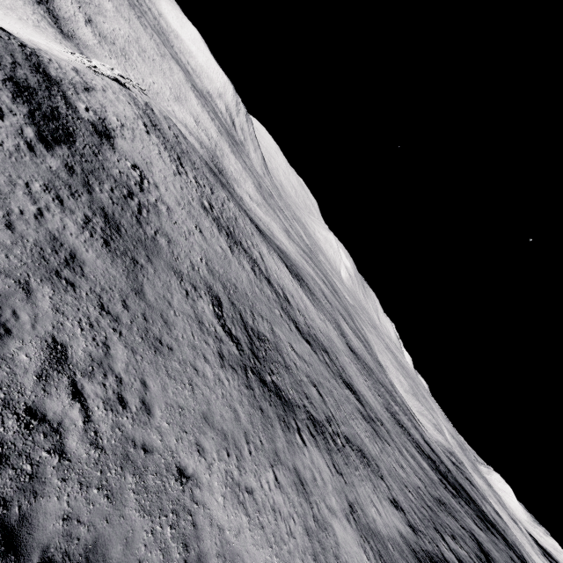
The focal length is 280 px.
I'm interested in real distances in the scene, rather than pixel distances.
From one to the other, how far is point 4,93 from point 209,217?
53.1ft

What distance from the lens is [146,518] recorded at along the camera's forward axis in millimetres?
6539

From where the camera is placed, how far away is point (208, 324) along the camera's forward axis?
49.0 ft

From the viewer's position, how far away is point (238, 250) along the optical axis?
29516 millimetres

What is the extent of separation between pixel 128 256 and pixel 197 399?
7.25 metres

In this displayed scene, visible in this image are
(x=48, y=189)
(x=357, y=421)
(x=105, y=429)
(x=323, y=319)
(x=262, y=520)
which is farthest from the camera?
(x=323, y=319)

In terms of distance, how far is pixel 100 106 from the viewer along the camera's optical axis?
2119 cm

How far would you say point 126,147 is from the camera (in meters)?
20.5

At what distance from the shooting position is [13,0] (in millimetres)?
48531

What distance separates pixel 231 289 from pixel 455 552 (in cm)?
2732

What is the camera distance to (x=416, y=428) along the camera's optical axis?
6188 cm

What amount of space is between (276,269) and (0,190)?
3211 cm

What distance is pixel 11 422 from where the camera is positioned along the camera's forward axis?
5711 millimetres

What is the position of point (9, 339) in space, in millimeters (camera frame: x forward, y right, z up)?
(6691, -6472, -1391)

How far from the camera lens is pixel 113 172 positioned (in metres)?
16.5

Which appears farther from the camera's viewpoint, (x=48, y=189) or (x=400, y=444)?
(x=400, y=444)

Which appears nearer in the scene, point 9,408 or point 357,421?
point 9,408

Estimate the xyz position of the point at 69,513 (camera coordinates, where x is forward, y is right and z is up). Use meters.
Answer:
(5.49, -4.14, -4.52)

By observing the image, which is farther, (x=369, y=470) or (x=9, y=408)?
(x=369, y=470)

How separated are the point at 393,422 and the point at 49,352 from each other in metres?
45.0

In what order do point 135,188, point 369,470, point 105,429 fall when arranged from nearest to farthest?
point 105,429, point 135,188, point 369,470

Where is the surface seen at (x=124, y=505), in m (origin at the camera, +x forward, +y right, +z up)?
(6.34, -3.54, -5.05)

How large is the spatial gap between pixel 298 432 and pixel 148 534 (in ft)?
32.7
